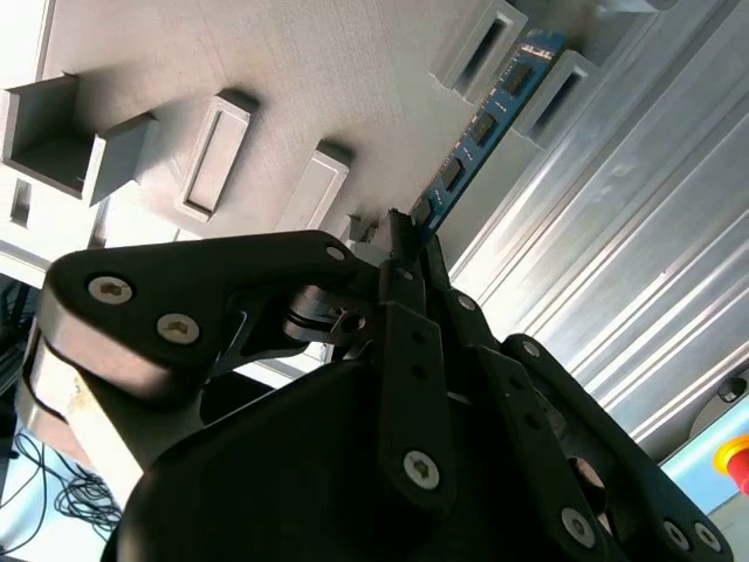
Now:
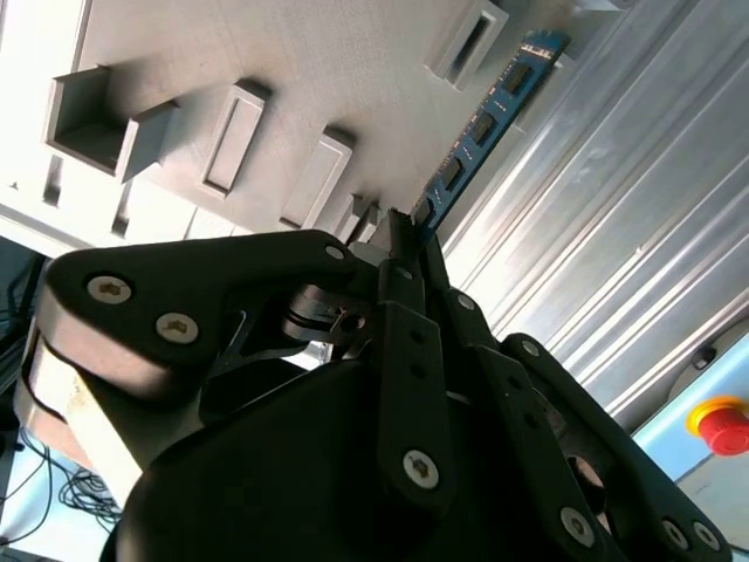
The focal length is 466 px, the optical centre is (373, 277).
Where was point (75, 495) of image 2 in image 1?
[71, 503]
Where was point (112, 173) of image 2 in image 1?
[79, 195]
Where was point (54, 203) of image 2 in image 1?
[23, 223]
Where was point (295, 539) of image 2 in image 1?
on the gripper
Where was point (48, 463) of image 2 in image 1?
[43, 470]
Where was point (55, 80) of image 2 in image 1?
[9, 91]
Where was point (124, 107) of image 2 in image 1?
[95, 119]
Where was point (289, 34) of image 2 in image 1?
[278, 39]
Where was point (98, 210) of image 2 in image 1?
[70, 232]
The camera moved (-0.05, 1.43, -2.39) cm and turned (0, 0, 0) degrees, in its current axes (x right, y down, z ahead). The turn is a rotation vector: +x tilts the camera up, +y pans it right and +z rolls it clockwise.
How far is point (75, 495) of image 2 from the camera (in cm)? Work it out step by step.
In image 1: (71, 503)
Lens distortion: small
Without the rotation = (71, 503) rotated by (0, 0, 0) degrees = (71, 503)
Parallax in y = 503 - 495 = 8 px, too small to triangulate
Depth ≈ 156.4 cm
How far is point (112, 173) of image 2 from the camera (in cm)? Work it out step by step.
In image 1: (79, 195)
Lens distortion: small
Without the rotation = (79, 195) rotated by (0, 0, 0) degrees = (79, 195)
Parallax in x = 79 - 112 = -33 px
Pixels from centre = 79 - 373 = -294 px
Depth = (focal length · move right - pixels from centre · move ahead) / parallax = (466 · (-0.05) - (-294) · (-2.39)) / (-33) = (-23.3 - 702.66) / (-33) = -725.96 / (-33) = 22.0 cm
